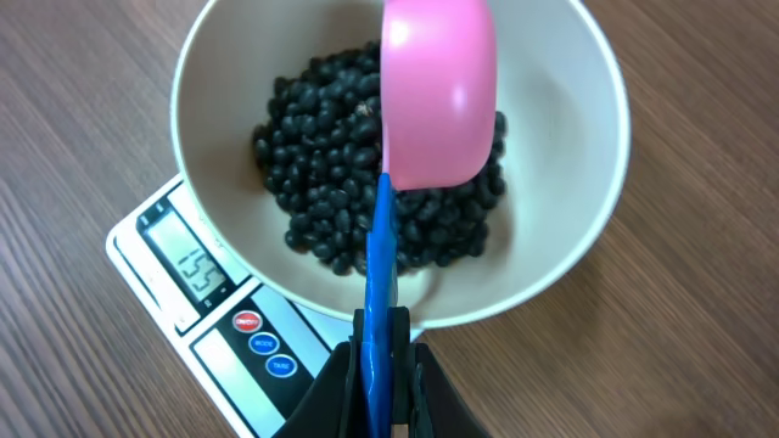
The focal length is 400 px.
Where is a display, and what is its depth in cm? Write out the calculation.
Pixel: (190, 260)
Edge pixels: (171, 266), (200, 244)
Apparent span = sqrt((200 - 171)^2 + (266 - 244)^2) = 36 px
Actual span ≈ 1.9 cm
Distance from the camera = focal length * actual span / apparent span = 400 * 1.9 / 36 = 21.1 cm
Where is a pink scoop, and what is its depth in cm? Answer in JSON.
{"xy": [440, 56], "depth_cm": 11.3}
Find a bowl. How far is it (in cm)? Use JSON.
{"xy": [256, 38], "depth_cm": 17.4}
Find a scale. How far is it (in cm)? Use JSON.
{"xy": [252, 342], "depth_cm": 20.0}
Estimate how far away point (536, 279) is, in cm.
13.4
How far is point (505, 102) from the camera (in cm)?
20.7
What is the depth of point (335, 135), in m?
0.180
